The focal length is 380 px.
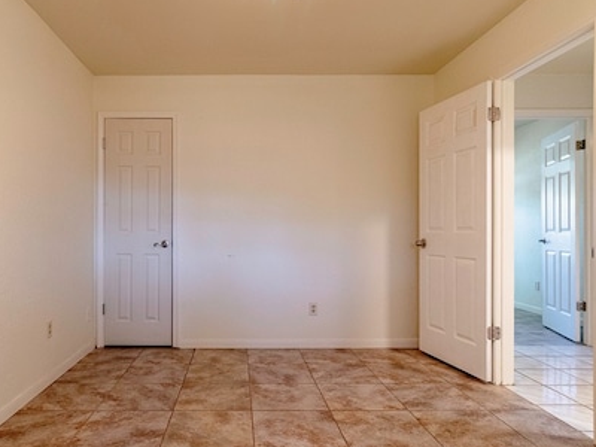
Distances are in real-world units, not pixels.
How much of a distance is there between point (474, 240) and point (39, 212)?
2.85m

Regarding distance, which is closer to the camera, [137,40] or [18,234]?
[18,234]

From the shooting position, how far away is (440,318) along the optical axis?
311cm

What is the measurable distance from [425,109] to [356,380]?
2261 millimetres

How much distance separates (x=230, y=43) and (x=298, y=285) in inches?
78.3

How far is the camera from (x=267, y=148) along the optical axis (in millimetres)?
3308

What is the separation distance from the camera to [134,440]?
162 centimetres

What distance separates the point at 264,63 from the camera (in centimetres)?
305

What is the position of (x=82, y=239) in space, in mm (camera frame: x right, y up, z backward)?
(-1742, -126, -2753)

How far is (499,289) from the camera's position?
2.70m

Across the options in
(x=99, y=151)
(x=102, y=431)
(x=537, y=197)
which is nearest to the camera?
(x=102, y=431)

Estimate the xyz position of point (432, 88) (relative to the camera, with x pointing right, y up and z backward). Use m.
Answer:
(1.11, 1.16, -3.58)

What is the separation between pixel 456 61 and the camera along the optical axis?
10.6ft

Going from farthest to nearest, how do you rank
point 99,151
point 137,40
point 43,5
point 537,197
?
point 537,197 → point 99,151 → point 137,40 → point 43,5

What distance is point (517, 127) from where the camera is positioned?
5547mm

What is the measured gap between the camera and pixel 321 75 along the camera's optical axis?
337 cm

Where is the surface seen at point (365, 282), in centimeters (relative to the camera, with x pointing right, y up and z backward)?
(55, -52, -342)

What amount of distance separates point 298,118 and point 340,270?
1.37 metres

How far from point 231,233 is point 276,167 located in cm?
69

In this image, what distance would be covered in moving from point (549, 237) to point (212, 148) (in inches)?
140

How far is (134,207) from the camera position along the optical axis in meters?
3.09

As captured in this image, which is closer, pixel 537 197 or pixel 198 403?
pixel 198 403

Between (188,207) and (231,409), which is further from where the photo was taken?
(188,207)
